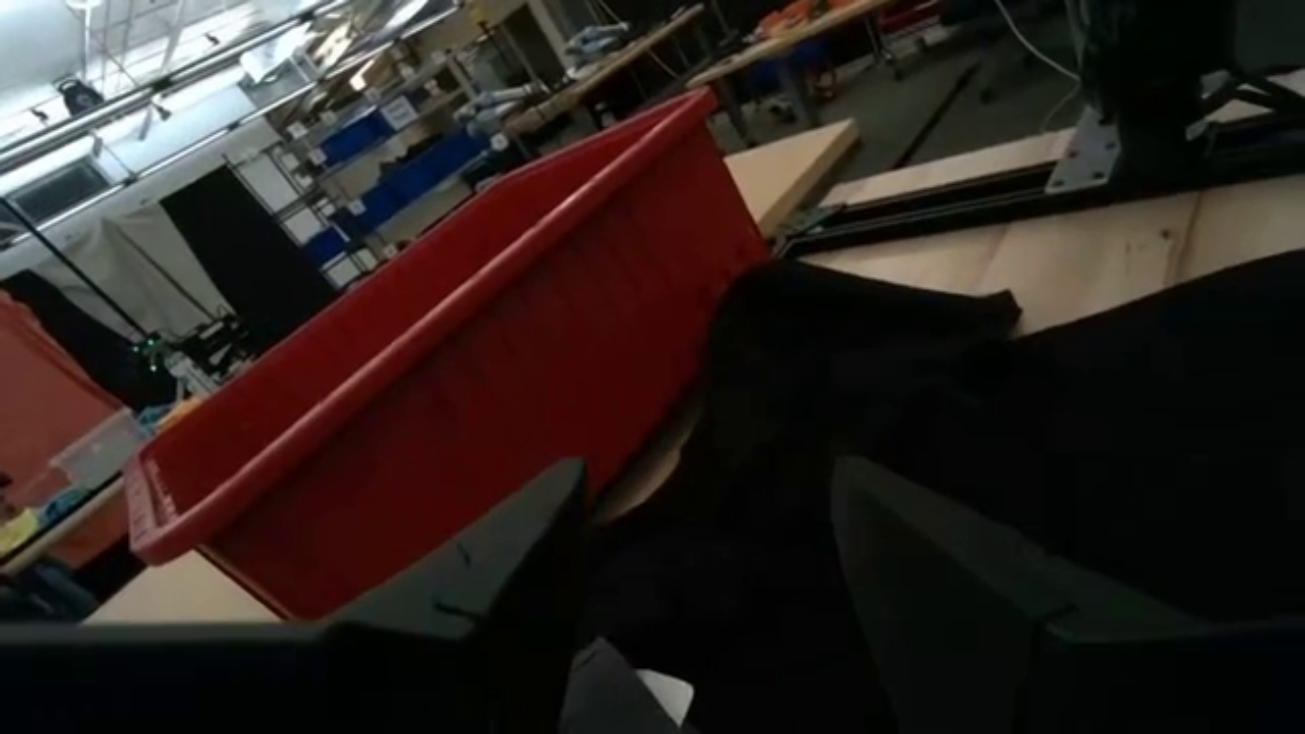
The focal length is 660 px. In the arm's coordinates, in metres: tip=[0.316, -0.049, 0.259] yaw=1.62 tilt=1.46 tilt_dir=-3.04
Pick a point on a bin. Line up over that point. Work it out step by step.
Bin: at (451, 388)
Spot straight below the gripper: below the image
Gap right in the image ≈ -0.203 m
Gap up in the image ≈ 0.315 m
Image right, in the arm's axes = (cos(yaw), sin(yaw)) = (cos(1.62), sin(1.62)) = (-0.049, 0.999)
Image up, in the arm's axes = (-sin(yaw), cos(yaw)) = (-0.999, -0.049)
Move = gap right × image right + gap up × image up = -0.203 × (-0.049, 0.999) + 0.315 × (-0.999, -0.049) = (-0.305, -0.218) m
Target = tip + move = (0.316, -0.049) + (-0.305, -0.218) = (0.011, -0.267) m
Distance to move = √((-0.305)² + (-0.218)²) = 0.375 m
Lined up already (within 0.02 m)? 0.375 ≥ 0.02, so no
